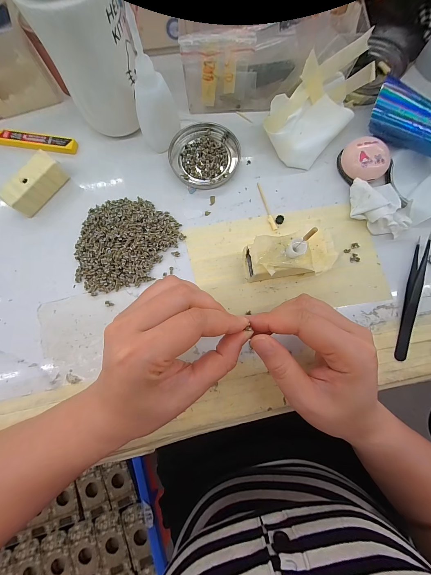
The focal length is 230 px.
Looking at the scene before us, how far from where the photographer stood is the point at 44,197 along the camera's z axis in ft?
0.833

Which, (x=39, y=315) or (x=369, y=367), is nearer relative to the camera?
(x=369, y=367)

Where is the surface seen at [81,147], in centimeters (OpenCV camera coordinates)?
(-15.7, -16.5, 27.2)

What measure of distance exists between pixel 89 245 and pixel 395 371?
32.9cm

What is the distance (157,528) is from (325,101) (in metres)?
0.663

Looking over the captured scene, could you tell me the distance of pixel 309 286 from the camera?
239mm

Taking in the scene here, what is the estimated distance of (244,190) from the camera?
0.262m

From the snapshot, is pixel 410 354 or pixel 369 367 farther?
pixel 410 354

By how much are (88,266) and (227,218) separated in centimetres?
15.6

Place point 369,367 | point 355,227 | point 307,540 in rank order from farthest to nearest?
1. point 355,227
2. point 307,540
3. point 369,367

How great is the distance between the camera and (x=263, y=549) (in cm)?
18.0

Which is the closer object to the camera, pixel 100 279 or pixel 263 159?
pixel 100 279

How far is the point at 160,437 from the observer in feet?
0.700

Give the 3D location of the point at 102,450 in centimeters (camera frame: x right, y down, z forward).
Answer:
(-7.6, 10.9, 15.5)

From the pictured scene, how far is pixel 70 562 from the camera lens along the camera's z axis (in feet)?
1.382

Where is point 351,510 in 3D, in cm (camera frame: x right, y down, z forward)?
(11.6, 19.1, 19.8)

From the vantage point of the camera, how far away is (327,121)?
254 mm

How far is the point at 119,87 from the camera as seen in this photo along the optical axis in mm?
229

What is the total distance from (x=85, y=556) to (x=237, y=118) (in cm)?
76.3

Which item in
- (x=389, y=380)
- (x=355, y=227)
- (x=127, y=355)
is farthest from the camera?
(x=355, y=227)

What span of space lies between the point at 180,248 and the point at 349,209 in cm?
18.9

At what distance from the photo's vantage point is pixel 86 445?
15.0cm

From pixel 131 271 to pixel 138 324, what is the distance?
0.119 metres
